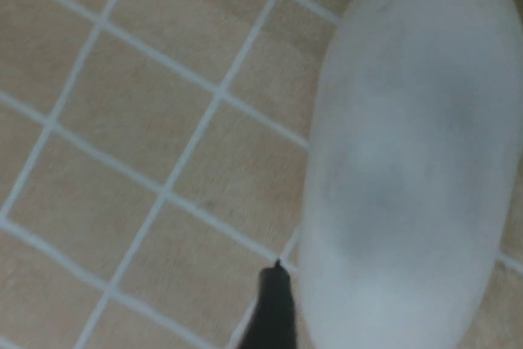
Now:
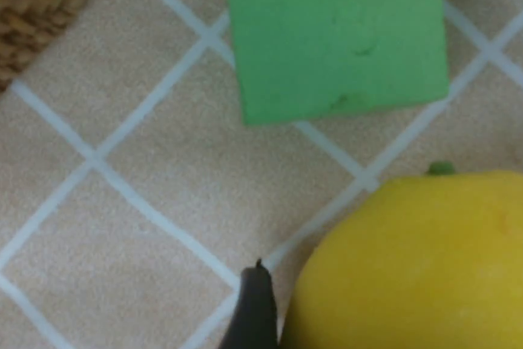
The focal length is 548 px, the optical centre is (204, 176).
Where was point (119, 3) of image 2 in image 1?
out of view
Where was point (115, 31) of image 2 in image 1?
out of view
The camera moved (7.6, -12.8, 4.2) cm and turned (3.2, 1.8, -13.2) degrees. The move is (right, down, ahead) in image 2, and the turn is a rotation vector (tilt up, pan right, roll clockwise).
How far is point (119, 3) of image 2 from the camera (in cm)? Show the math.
Match in image 1: out of view, so can't triangulate
Estimated depth ≈ 12.6 cm
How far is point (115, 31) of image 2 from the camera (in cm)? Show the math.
Match in image 1: out of view, so can't triangulate
Estimated depth ≈ 12.7 cm
